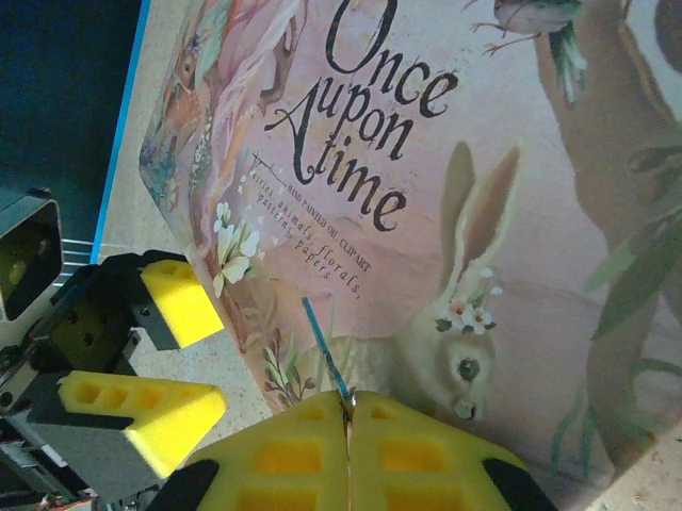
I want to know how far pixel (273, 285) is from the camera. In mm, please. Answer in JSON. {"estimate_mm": 133}
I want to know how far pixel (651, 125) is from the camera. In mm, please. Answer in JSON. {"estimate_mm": 64}
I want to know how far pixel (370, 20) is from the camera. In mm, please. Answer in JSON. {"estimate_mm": 112}
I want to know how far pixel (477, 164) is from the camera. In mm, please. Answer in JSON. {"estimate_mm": 85}
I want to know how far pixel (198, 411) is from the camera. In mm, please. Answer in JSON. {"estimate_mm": 172}
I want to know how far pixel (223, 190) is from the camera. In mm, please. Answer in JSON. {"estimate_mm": 162}
